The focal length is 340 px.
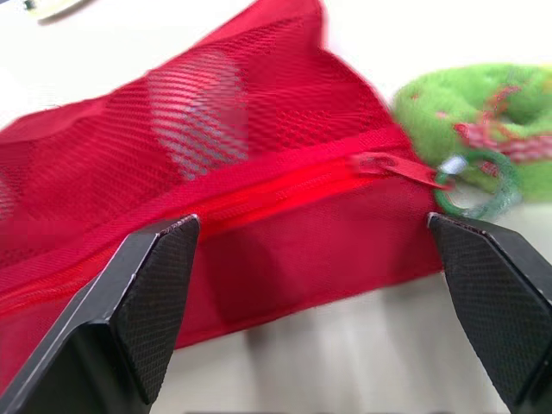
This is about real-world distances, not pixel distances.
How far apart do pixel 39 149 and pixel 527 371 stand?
19.4 cm

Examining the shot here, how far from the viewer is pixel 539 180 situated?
3.96 inches

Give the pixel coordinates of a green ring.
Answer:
(506, 183)

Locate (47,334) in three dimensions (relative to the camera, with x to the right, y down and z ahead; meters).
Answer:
(-0.038, 0.021, 0.054)

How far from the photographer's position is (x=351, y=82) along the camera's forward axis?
13.0cm

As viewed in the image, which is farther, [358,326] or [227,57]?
[227,57]

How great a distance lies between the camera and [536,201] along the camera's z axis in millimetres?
102

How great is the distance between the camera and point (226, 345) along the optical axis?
0.105 metres

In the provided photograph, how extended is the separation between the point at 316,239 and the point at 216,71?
81 millimetres

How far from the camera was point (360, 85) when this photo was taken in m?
0.128

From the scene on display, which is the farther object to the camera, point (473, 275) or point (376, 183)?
point (376, 183)

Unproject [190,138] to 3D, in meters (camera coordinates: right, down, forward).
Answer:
(-0.032, -0.024, 0.121)

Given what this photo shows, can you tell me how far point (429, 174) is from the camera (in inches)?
4.07

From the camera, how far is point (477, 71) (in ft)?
0.405

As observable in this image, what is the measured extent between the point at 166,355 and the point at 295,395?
4.4cm

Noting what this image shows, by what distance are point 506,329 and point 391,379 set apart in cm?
3.8

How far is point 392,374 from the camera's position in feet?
0.304

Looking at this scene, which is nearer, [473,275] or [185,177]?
[473,275]
